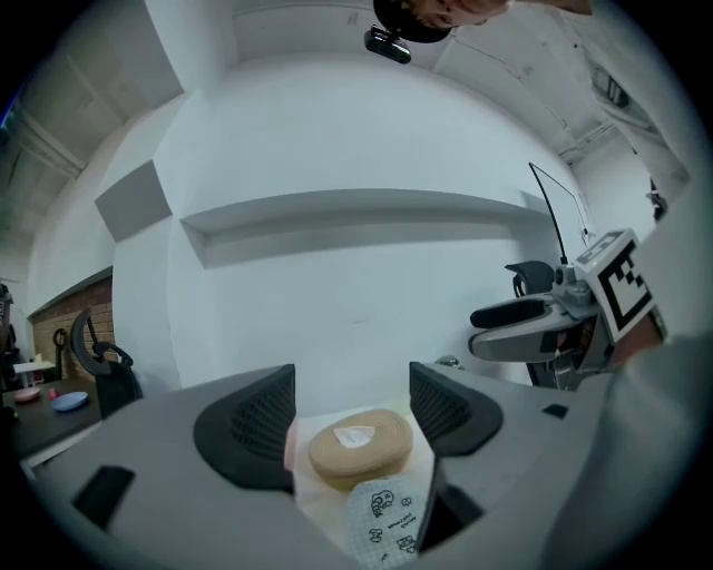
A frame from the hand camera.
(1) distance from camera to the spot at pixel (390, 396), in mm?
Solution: 583 mm.
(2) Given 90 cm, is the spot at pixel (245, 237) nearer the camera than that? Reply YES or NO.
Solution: YES.
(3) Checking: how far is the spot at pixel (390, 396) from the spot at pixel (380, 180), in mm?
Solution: 802 mm.
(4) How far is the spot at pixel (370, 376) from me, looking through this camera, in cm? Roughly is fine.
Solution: 58 cm.
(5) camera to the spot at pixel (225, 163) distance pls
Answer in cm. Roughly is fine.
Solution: 43 cm.
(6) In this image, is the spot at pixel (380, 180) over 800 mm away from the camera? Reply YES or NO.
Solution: NO.
